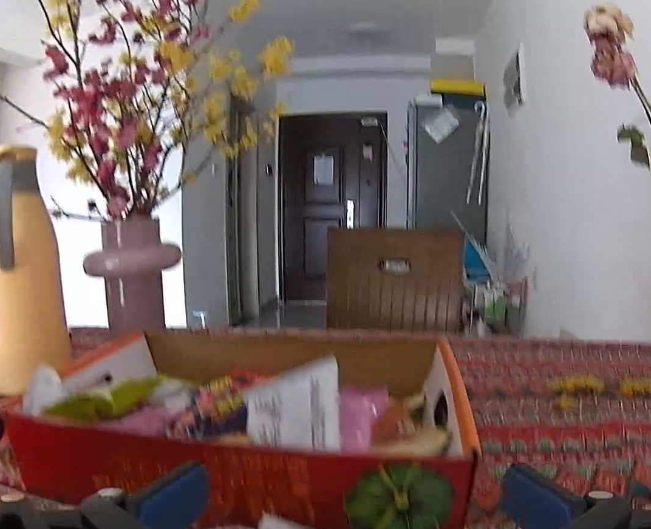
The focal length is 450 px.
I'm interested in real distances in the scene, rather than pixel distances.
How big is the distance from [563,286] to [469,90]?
2035mm

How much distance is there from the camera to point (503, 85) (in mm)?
2413

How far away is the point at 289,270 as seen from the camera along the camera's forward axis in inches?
197.44

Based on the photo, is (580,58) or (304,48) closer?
(580,58)

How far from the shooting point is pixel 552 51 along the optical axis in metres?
1.527

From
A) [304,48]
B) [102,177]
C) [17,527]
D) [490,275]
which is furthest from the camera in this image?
[304,48]

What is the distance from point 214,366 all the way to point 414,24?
12.042 feet

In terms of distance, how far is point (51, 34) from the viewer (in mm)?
442

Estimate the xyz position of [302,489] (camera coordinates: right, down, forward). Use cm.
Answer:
(-1.3, 11.5, 21.3)

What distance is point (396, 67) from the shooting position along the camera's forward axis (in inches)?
164.29

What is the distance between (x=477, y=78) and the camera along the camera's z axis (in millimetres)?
3219

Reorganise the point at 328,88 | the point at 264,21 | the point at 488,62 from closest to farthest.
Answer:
the point at 488,62
the point at 264,21
the point at 328,88

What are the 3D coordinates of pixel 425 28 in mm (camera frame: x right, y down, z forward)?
(775, -2030, 3370)

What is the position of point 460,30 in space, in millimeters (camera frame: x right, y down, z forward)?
(1039, -1998, 3272)

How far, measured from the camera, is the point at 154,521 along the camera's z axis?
0.085m

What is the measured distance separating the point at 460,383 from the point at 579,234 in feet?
4.363

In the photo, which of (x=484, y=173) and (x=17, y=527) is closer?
(x=17, y=527)

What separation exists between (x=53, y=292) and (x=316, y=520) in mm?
456

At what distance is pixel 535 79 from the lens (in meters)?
1.793

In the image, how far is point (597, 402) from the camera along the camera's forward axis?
1.323 ft

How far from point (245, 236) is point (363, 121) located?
1.865 m

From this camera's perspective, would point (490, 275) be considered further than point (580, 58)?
Yes

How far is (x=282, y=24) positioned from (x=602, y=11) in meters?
3.615
